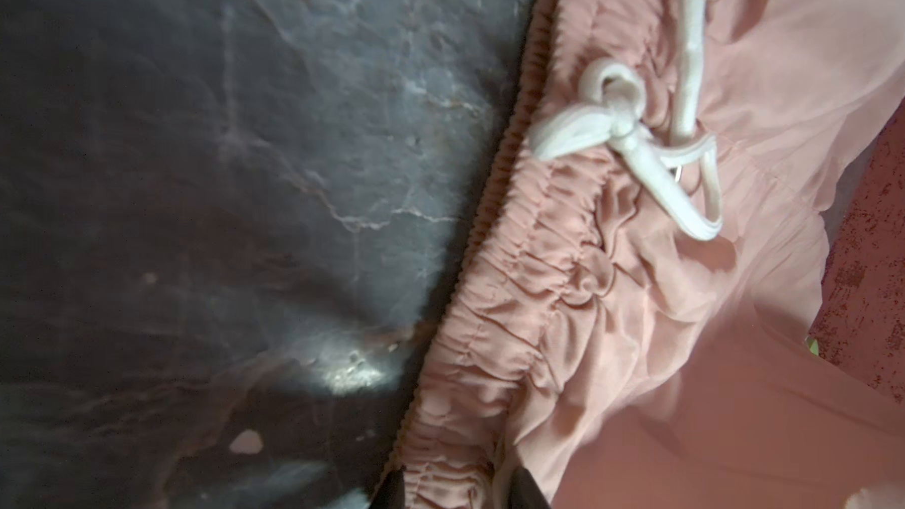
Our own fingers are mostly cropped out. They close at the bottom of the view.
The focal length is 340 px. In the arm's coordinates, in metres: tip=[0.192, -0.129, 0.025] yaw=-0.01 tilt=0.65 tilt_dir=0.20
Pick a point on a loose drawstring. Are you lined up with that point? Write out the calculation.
Loose drawstring: at (631, 132)
Spot straight below the gripper: (441, 475)
Offset right in the image ~ 0.052 m
Offset up in the image ~ 0.088 m
Image right, in the arm's axes = (cos(yaw), sin(yaw)) = (cos(-0.01), sin(-0.01)) = (1.000, -0.010)
Image up, in the arm's axes = (-sin(yaw), cos(yaw)) = (0.010, 1.000)
Move = offset right * image right + offset up * image up = 0.052 * (1.000, -0.010) + 0.088 * (0.010, 1.000) = (0.053, 0.087) m
New position = tip + move = (0.192, -0.129) + (0.053, 0.087) = (0.245, -0.042) m
Distance to move = sqrt(0.053**2 + 0.087**2) = 0.102 m
Lined up (within 0.02 m)? 0.102 >= 0.02, so no
